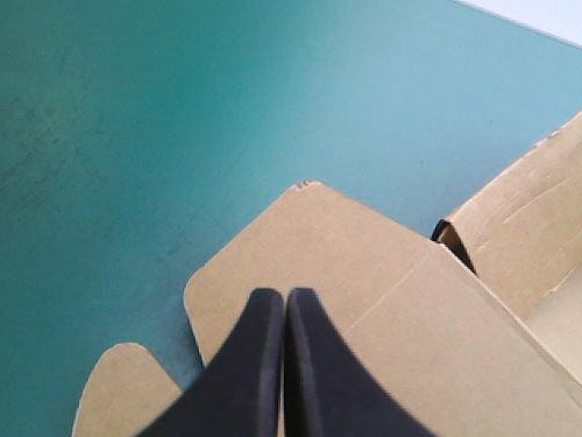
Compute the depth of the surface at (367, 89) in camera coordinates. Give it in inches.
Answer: 21.9 inches.
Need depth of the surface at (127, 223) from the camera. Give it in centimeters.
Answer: 46.2 centimeters.
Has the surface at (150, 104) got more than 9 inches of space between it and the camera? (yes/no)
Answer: Yes.
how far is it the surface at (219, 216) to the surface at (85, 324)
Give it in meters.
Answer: 0.131 meters.
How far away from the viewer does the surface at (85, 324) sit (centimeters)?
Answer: 42.1 centimeters.
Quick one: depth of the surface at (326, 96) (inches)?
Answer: 21.5 inches.
